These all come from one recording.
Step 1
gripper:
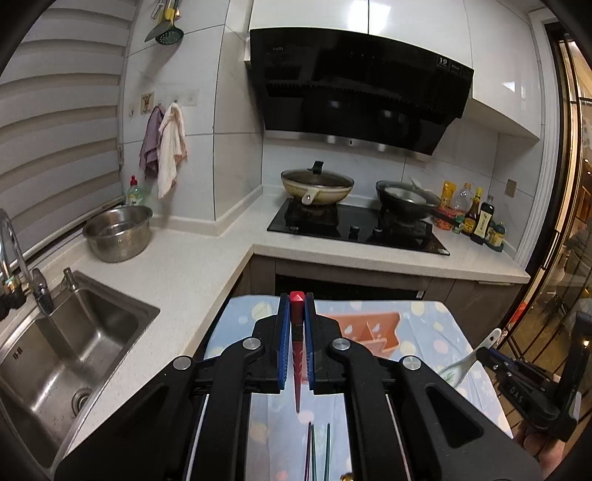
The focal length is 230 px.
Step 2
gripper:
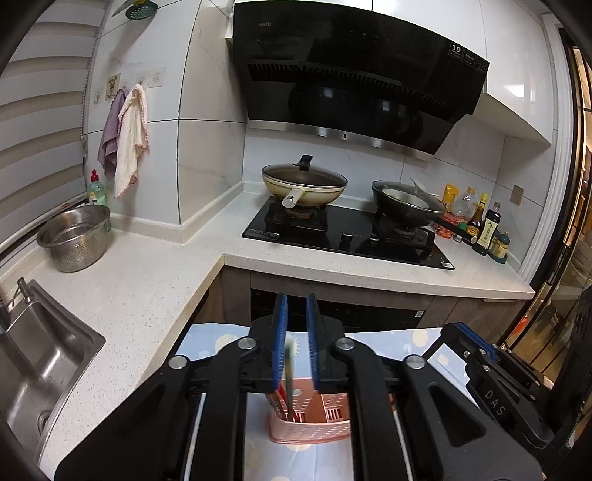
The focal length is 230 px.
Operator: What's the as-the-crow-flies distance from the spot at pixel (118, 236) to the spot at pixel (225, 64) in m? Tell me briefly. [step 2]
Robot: About 0.691 metres, straight-line.
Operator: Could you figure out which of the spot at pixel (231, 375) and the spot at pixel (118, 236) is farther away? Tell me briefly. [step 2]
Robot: It's the spot at pixel (118, 236).
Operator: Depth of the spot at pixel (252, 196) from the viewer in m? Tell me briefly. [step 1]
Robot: About 1.109 metres.
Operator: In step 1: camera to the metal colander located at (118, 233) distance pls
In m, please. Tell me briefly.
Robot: Looks like 0.528 metres.
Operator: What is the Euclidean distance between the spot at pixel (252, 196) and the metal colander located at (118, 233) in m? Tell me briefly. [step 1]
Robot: Somewhere around 0.688 metres.
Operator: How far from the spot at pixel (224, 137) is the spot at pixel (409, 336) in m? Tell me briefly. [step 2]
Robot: My estimate is 0.889 metres.
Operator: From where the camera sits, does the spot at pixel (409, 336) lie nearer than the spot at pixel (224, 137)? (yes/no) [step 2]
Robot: Yes
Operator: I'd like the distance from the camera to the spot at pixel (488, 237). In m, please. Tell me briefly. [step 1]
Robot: It's roughly 0.924 metres from the lens.
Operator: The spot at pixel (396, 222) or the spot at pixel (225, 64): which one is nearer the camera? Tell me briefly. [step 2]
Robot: The spot at pixel (225, 64) sits closer.
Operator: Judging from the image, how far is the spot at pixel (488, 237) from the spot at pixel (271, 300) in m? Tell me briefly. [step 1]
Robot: Approximately 1.193 metres.
